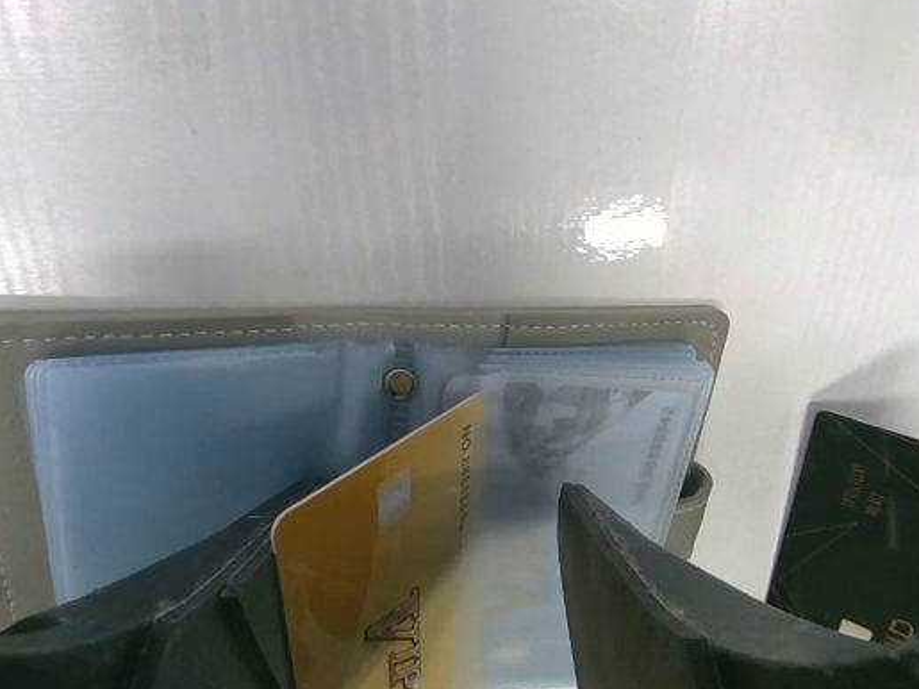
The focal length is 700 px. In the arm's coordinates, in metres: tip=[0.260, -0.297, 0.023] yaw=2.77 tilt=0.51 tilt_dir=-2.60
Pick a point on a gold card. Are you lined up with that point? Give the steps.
Gold card: pixel (370, 547)
Going straight down, the gripper lands at: (441, 491)
Gap right in the image ~ -0.019 m
Gap up in the image ~ 0.001 m
Image right, in the arm's axes = (cos(yaw), sin(yaw)) = (cos(2.77), sin(2.77)) = (-0.932, 0.363)
Image up, in the arm's axes = (-sin(yaw), cos(yaw)) = (-0.363, -0.932)
Move = gap right * image right + gap up * image up = -0.019 * (-0.932, 0.363) + 0.001 * (-0.363, -0.932) = (0.017, -0.008) m
New position = tip + move = (0.260, -0.297) + (0.017, -0.008) = (0.277, -0.305) m
Length of the move = sqrt(0.017**2 + (-0.008)**2) = 0.019 m
Lined up (within 0.02 m)? 0.019 < 0.02, so yes
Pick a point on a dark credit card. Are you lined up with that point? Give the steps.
Dark credit card: pixel (905, 532)
Going straight down, the gripper lands at: (441, 491)
Gap right in the image ~ 0.125 m
Gap up in the image ~ -0.030 m
Image right, in the arm's axes = (cos(yaw), sin(yaw)) = (cos(2.77), sin(2.77)) = (-0.932, 0.363)
Image up, in the arm's axes = (-sin(yaw), cos(yaw)) = (-0.363, -0.932)
Move = gap right * image right + gap up * image up = 0.125 * (-0.932, 0.363) + (-0.030) * (-0.363, -0.932) = (-0.106, 0.073) m
New position = tip + move = (0.260, -0.297) + (-0.106, 0.073) = (0.154, -0.224) m
Length of the move = sqrt((-0.106)**2 + 0.073**2) = 0.129 m
Lined up (within 0.02 m)? 0.129 >= 0.02, so no
